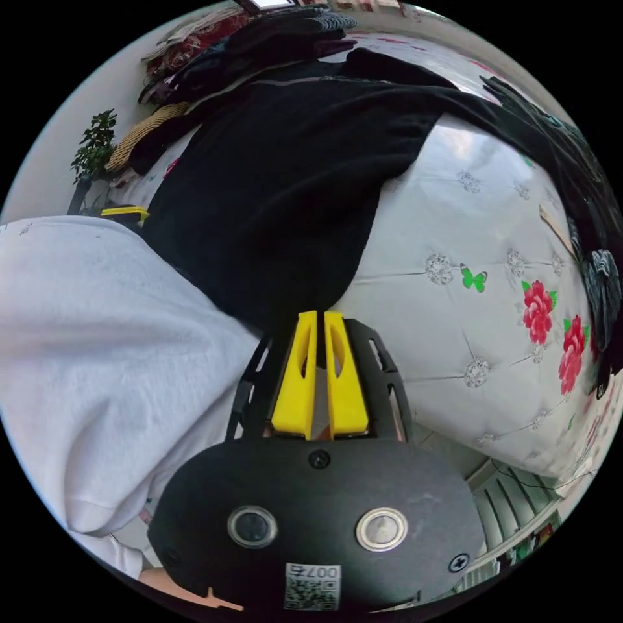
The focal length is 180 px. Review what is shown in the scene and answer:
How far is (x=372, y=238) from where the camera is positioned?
22.5 cm

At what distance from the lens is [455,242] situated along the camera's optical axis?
0.197 m

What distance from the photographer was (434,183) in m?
0.198

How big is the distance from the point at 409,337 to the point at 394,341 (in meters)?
0.020

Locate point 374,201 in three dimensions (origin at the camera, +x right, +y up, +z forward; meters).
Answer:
(0.091, 0.168, 0.223)

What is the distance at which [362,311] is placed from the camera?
229mm

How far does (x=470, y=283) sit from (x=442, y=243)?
68 millimetres

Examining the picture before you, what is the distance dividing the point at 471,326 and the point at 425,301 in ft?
0.263

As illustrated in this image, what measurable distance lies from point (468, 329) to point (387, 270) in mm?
141

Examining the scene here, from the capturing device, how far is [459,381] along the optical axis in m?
0.196

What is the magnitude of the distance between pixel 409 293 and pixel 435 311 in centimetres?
4.3

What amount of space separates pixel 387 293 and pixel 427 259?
0.075 m

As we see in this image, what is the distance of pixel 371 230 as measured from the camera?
0.742ft

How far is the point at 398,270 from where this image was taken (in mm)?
218

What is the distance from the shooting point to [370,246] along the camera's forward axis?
22.6cm

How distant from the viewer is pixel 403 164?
0.201 meters

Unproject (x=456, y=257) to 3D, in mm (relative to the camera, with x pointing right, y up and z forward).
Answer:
(201, 84, 198)

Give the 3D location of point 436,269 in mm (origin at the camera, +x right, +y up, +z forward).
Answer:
(166, 64, 206)
